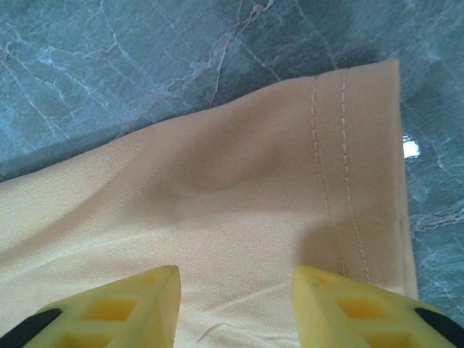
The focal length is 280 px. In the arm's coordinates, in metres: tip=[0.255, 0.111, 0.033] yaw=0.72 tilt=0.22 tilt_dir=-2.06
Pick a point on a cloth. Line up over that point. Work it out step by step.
Cloth: pixel (237, 192)
Spot straight below the gripper: (242, 254)
Offset right in the picture ≈ -0.001 m
Offset up in the picture ≈ 0.028 m
Picture right, in the arm's axes = (cos(yaw), sin(yaw)) = (cos(0.72), sin(0.72)) = (0.752, 0.659)
Picture up, in the arm's axes = (-sin(yaw), cos(yaw)) = (-0.659, 0.752)
Move = offset right × picture right + offset up × picture up = -0.001 × (0.752, 0.659) + 0.028 × (-0.659, 0.752) = (-0.019, 0.020) m
New position = tip + move = (0.255, 0.111) + (-0.019, 0.020) = (0.236, 0.131) m
Distance to move = √((-0.019)² + 0.020²) = 0.028 m
Lined up before the move (within 0.02 m)? 0.028 ≥ 0.02, so no
